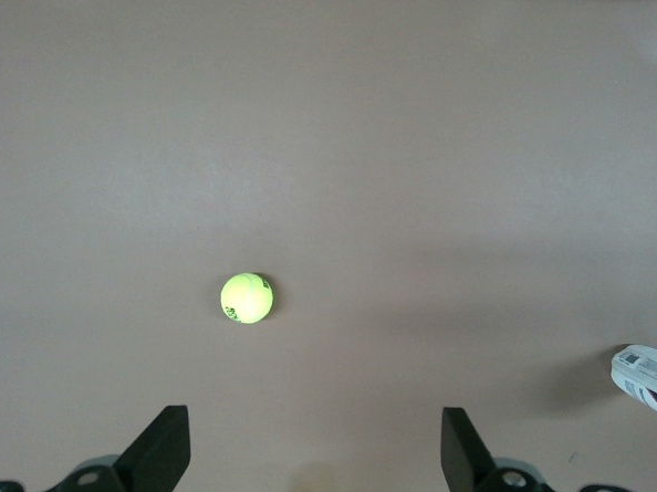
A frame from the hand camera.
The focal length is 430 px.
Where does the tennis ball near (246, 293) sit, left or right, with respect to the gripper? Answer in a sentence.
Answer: Relative to the end effector, the tennis ball near (246, 293) falls on the left.
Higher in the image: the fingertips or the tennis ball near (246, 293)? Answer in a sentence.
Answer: In the image, the tennis ball near (246, 293) appears higher than the fingertips.
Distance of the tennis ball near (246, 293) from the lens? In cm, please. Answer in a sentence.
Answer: From where the picture was taken, the tennis ball near (246, 293) is about 55.9 centimeters away.
